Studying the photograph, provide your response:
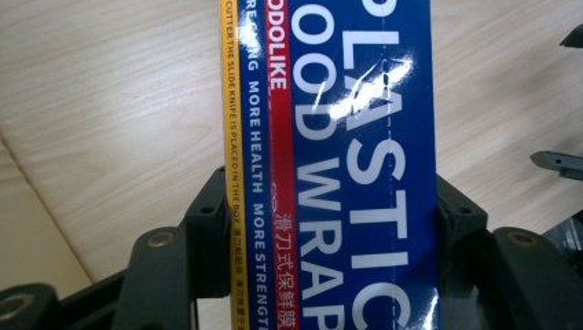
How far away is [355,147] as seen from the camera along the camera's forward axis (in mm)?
77

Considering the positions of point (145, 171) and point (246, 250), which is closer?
point (246, 250)

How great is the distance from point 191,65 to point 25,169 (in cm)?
13.1

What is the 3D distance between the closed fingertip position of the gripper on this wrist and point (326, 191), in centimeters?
3.7

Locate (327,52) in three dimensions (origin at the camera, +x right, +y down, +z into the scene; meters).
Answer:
(0.009, -0.029, 0.077)

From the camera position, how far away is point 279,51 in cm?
7.6

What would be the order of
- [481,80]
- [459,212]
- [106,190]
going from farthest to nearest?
[481,80]
[106,190]
[459,212]

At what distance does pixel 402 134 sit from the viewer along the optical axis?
0.078 m

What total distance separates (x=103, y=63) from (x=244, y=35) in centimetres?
17.7

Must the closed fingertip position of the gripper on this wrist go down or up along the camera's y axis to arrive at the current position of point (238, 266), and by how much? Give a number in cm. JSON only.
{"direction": "down", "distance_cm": 1.8}

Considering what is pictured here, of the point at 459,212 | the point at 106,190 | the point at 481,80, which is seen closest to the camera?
the point at 459,212

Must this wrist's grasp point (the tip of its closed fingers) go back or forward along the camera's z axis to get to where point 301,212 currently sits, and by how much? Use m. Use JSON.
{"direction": "back", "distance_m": 0.037}

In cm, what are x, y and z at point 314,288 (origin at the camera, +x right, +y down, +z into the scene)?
(0.6, 3.2, 7.7)

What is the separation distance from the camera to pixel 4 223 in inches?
6.47

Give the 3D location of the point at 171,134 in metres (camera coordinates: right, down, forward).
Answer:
(-0.089, -0.023, 0.219)

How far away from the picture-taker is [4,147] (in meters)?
0.188

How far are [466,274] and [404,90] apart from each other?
4.9 cm

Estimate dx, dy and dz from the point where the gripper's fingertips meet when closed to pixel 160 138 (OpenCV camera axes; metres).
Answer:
(-0.106, -0.027, 0.104)

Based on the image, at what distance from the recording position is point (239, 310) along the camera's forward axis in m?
0.077

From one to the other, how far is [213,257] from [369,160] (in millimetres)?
46

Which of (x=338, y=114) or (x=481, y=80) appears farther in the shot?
(x=481, y=80)

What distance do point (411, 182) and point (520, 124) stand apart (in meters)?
0.296

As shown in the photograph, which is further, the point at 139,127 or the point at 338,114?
the point at 139,127

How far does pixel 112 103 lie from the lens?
207 millimetres

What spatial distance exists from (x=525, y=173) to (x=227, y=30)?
0.346 meters

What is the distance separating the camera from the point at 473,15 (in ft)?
0.878

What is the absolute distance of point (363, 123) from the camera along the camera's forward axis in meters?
0.077
